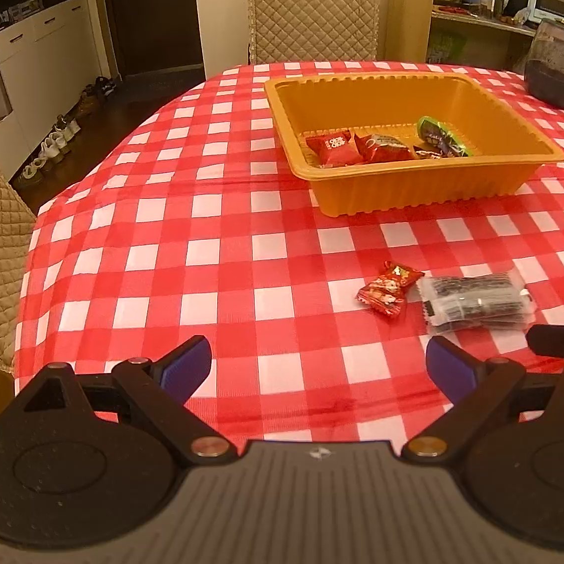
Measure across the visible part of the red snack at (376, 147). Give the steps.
Real span ≈ 5.0 cm
Endpoints: (358, 149), (407, 145)
Apparent span = √((407 - 358)² + (149 - 145)²) = 49 px
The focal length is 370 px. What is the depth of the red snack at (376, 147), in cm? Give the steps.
Depth = focal length · real span / apparent span = 370 · 5.0 / 49 = 37.8 cm
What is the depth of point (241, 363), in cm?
23.2
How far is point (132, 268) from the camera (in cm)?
28.5
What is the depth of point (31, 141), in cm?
167.3
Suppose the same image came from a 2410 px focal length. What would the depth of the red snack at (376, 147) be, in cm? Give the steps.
Depth = focal length · real span / apparent span = 2410 · 5.0 / 49 = 245.9 cm
